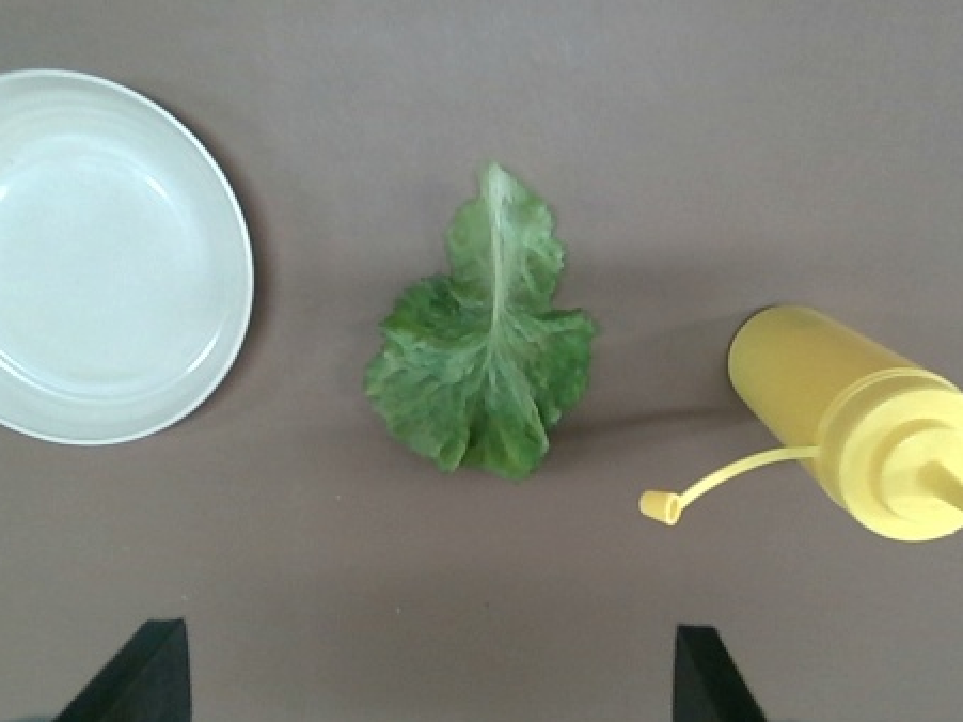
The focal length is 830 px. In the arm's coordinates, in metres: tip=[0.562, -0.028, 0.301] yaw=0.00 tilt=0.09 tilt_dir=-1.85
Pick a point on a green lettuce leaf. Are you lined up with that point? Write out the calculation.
Green lettuce leaf: at (481, 368)
Spot straight below the gripper: (482, 348)
Error right in the picture: about -0.001 m
Error up in the picture: about -0.011 m
Picture right, in the arm's axes = (cos(yaw), sin(yaw)) = (cos(0.00), sin(0.00)) = (1.000, 0.000)
Picture up, in the arm's axes = (-sin(yaw), cos(yaw)) = (0.000, 1.000)
Move = error right * picture right + error up * picture up = -0.001 * (1.000, 0.000) + (-0.011) * (0.000, 1.000) = (-0.001, -0.011) m
Goal = tip + move = (0.562, -0.028) + (-0.001, -0.011) = (0.561, -0.039) m
Length of the move = sqrt((-0.001)^2 + (-0.011)^2) = 0.011 m
Lined up (within 0.02 m)? 0.011 < 0.02, so yes
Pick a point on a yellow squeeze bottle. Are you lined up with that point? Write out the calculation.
Yellow squeeze bottle: at (895, 443)
Spot straight below the gripper: (482, 348)
Error right in the picture: about 0.153 m
Error up in the picture: about -0.004 m
Picture right, in the arm's axes = (cos(yaw), sin(yaw)) = (cos(0.00), sin(0.00)) = (1.000, 0.000)
Picture up, in the arm's axes = (-sin(yaw), cos(yaw)) = (0.000, 1.000)
Move = error right * picture right + error up * picture up = 0.153 * (1.000, 0.000) + (-0.004) * (0.000, 1.000) = (0.153, -0.004) m
Goal = tip + move = (0.562, -0.028) + (0.153, -0.004) = (0.715, -0.032) m
Length of the move = sqrt(0.153^2 + (-0.004)^2) = 0.153 m
Lined up (within 0.02 m)? 0.153 >= 0.02, so no
